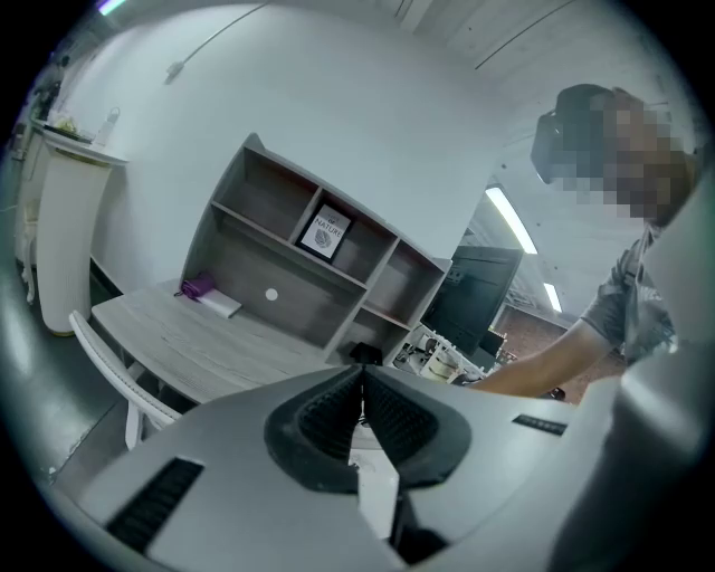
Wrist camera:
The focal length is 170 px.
<question>Depth reading at the point at (266, 325)?
[A] 42.4 in
[B] 24.5 in
[C] 127.0 in
[D] 73.4 in</question>
<answer>B</answer>
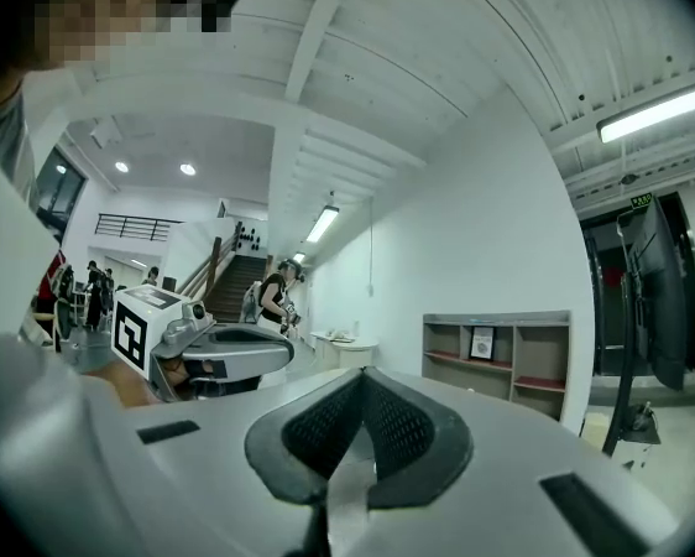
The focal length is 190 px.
<question>Depth reading at the point at (508, 227)?
[A] 16.7 in
[B] 32.5 in</question>
<answer>B</answer>
